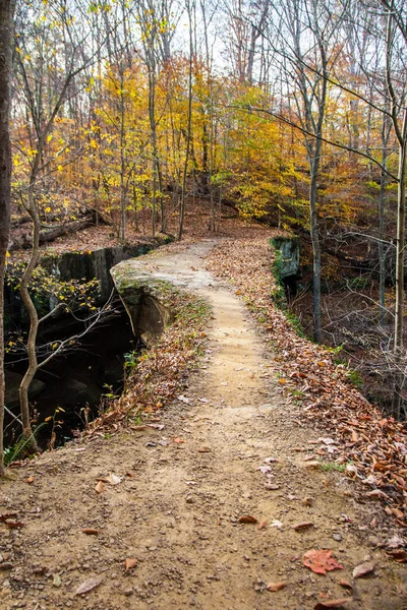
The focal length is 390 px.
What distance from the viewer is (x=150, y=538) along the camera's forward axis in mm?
2789

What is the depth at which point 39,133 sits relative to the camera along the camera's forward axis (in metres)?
5.06

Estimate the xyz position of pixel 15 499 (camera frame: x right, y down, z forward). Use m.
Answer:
(-1.52, 1.57, 3.11)

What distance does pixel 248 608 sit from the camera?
2275 millimetres

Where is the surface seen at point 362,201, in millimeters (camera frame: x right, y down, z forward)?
(7562, -4904, 18312)

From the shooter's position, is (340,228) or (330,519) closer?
(330,519)

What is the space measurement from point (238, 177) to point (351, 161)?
565 cm

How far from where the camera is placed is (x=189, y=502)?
3.18 metres

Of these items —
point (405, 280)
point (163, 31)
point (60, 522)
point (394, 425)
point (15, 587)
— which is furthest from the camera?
point (405, 280)

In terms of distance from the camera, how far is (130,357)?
6930 mm

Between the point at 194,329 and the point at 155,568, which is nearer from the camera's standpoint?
the point at 155,568

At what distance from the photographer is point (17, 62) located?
5.49 m

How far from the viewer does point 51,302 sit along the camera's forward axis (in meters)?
13.1

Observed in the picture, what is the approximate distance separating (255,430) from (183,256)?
10821 millimetres

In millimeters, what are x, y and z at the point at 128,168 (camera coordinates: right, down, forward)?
(-3200, -5855, 16500)

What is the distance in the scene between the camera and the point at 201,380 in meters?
5.42

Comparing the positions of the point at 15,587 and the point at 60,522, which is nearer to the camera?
the point at 15,587

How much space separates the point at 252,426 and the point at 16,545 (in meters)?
2.51

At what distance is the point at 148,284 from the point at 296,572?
26.4ft

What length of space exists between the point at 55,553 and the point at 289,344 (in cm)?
482

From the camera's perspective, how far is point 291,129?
1780 cm

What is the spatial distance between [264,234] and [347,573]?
19.0m

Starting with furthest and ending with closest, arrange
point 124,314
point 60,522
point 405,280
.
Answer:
point 405,280, point 124,314, point 60,522
